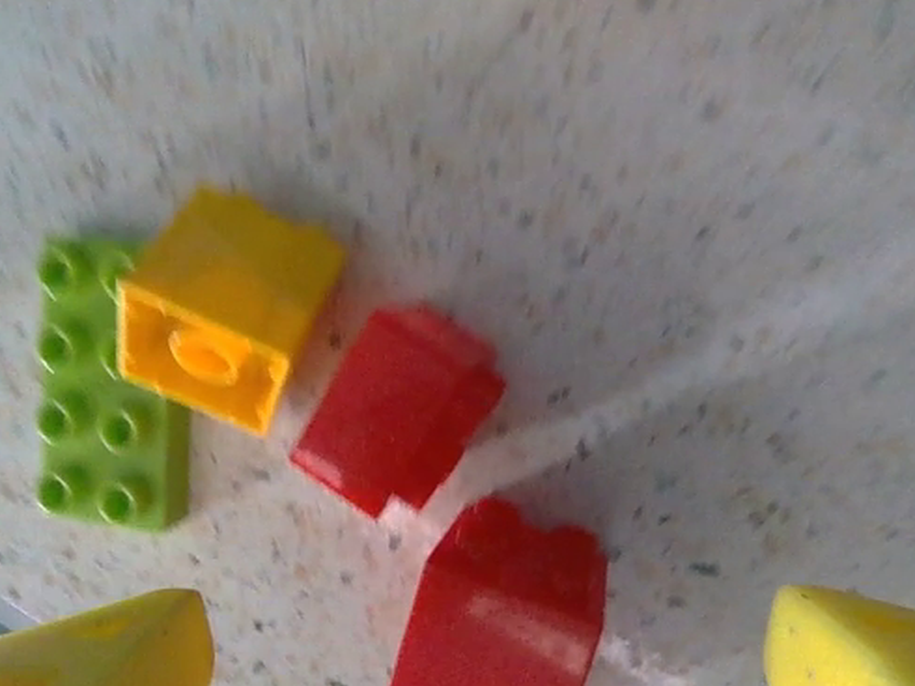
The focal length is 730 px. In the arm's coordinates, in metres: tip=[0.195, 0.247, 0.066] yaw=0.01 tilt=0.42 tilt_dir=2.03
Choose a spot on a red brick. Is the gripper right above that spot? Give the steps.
Red brick: at (492, 655)
Where the gripper would land: (533, 513)
Offset right in the image ≈ -0.005 m
Offset up in the image ≈ -0.017 m
Image right, in the arm's axes = (cos(yaw), sin(yaw)) = (cos(0.01), sin(0.01)) = (1.000, 0.010)
Image up, in the arm's axes = (-sin(yaw), cos(yaw)) = (-0.010, 1.000)
Move = offset right · image right + offset up · image up = -0.005 · (1.000, 0.010) + (-0.017) · (-0.010, 1.000) = (-0.005, -0.017) m
New position = tip + move = (0.195, 0.247) + (-0.005, -0.017) = (0.190, 0.230) m
Distance to move = √((-0.005)² + (-0.017)²) = 0.018 m
Lined up (within 0.02 m)? 0.018 < 0.02, so yes
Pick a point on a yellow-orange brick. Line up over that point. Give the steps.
Yellow-orange brick: at (230, 309)
Where the gripper would land: (533, 513)
Offset right in the image ≈ -0.051 m
Offset up in the image ≈ 0.041 m
Image right, in the arm's axes = (cos(yaw), sin(yaw)) = (cos(0.01), sin(0.01)) = (1.000, 0.010)
Image up, in the arm's axes = (-sin(yaw), cos(yaw)) = (-0.010, 1.000)
Move = offset right · image right + offset up · image up = -0.051 · (1.000, 0.010) + 0.041 · (-0.010, 1.000) = (-0.051, 0.040) m
New position = tip + move = (0.195, 0.247) + (-0.051, 0.040) = (0.144, 0.287) m
Distance to move = √((-0.051)² + 0.040²) = 0.065 m
Lined up before moving (within 0.02 m)? 0.065 ≥ 0.02, so no
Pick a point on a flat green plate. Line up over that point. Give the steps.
Flat green plate: at (109, 384)
Where the gripper would land: (533, 513)
Offset right in the image ≈ -0.092 m
Offset up in the image ≈ 0.024 m
Image right, in the arm's axes = (cos(yaw), sin(yaw)) = (cos(0.01), sin(0.01)) = (1.000, 0.010)
Image up, in the arm's axes = (-sin(yaw), cos(yaw)) = (-0.010, 1.000)
Move = offset right · image right + offset up · image up = -0.092 · (1.000, 0.010) + 0.024 · (-0.010, 1.000) = (-0.092, 0.023) m
New position = tip + move = (0.195, 0.247) + (-0.092, 0.023) = (0.103, 0.270) m
Distance to move = √((-0.092)² + 0.023²) = 0.095 m
Lined up before moving (within 0.02 m)? 0.095 ≥ 0.02, so no
